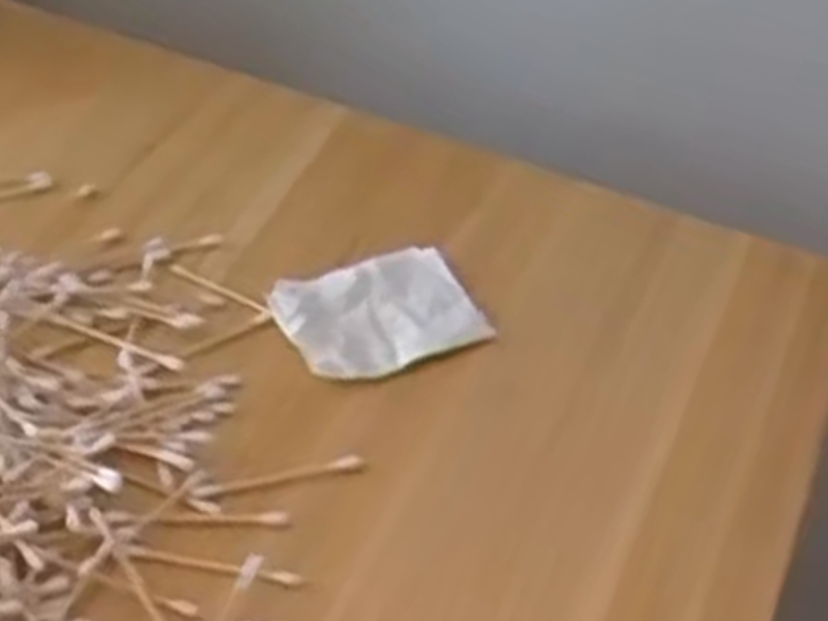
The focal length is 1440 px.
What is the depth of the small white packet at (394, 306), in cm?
63.9
